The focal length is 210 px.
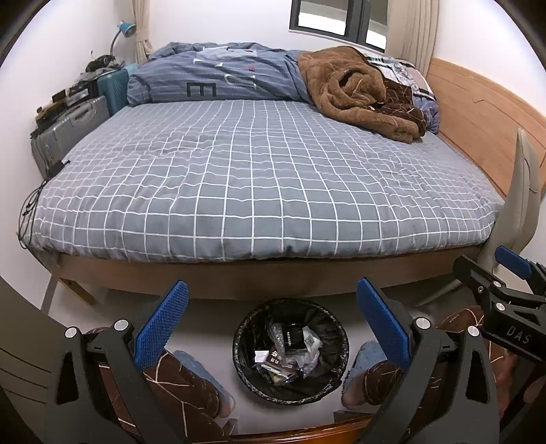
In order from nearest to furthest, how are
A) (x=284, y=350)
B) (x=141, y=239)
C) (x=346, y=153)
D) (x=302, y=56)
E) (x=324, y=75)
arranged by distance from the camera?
(x=141, y=239) < (x=284, y=350) < (x=346, y=153) < (x=324, y=75) < (x=302, y=56)

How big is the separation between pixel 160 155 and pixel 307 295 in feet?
1.738

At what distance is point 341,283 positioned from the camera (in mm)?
493

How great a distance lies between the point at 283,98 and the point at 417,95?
0.893 metres

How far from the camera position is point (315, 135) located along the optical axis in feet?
2.032

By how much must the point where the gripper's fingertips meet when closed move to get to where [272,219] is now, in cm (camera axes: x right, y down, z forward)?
(0.2, -4.3, 21.8)

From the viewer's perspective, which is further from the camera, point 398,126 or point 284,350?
point 398,126

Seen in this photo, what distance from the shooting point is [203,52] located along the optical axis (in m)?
0.860

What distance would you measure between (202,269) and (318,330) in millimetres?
379

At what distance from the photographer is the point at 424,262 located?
468mm

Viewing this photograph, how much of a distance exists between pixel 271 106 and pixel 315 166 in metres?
0.563

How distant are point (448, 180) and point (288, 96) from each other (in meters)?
0.841

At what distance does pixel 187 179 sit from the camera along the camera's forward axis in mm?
391

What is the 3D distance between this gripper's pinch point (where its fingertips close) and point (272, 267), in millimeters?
288

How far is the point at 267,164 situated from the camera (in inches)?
18.43

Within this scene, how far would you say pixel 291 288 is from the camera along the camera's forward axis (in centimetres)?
48.7

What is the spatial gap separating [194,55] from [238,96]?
42.0 cm

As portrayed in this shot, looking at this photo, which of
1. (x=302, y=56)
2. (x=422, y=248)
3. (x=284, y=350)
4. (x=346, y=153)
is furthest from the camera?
(x=302, y=56)

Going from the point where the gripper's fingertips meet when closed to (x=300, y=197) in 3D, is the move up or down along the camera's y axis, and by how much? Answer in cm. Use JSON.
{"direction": "up", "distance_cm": 8.6}

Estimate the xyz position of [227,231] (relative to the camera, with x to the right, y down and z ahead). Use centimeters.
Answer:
(-7.1, 1.0, 33.6)

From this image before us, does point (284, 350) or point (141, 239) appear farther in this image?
point (284, 350)

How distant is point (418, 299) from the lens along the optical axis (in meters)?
0.782

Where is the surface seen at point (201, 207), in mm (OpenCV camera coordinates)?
(-121, -30, 346)

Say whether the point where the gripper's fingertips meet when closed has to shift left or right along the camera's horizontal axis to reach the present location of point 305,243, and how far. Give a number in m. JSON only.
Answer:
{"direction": "right", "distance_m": 0.057}

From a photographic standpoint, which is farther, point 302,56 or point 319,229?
point 302,56

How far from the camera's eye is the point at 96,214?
1.014 ft

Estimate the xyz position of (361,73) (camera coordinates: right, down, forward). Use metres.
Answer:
(0.437, -0.735, 0.760)
